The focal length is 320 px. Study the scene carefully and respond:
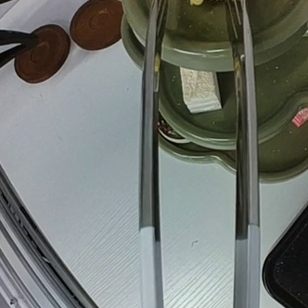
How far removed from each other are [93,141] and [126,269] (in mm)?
183

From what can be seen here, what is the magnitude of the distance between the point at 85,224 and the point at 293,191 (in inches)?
10.98

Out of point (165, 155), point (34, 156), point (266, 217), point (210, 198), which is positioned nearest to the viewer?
point (266, 217)

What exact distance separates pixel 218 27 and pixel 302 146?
262 mm

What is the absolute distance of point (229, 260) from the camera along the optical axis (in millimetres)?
366

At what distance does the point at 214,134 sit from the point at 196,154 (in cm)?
13.1

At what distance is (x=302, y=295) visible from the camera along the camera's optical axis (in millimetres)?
330

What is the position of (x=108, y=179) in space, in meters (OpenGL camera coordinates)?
(-0.063, -0.034, -0.433)

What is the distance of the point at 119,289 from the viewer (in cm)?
39.5

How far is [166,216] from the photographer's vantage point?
0.400m

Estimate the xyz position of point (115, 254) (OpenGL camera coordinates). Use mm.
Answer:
(-53, -132, -407)

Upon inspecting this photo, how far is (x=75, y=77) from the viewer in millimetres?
488

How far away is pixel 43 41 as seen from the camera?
1.695ft

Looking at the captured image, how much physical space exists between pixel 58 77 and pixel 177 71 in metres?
0.277

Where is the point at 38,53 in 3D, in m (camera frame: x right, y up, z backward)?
(-0.203, 0.173, -0.514)

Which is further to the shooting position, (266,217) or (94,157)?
(94,157)

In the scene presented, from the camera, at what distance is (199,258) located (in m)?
0.377

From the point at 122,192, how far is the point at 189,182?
0.090m

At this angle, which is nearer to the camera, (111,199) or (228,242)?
(228,242)

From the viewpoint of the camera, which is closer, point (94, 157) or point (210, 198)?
point (210, 198)

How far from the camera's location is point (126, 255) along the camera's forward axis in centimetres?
40.3

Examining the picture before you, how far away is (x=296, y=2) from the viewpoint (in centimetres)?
14.9

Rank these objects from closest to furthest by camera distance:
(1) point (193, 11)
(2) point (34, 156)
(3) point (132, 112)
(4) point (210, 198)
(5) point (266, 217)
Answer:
(1) point (193, 11)
(5) point (266, 217)
(4) point (210, 198)
(3) point (132, 112)
(2) point (34, 156)
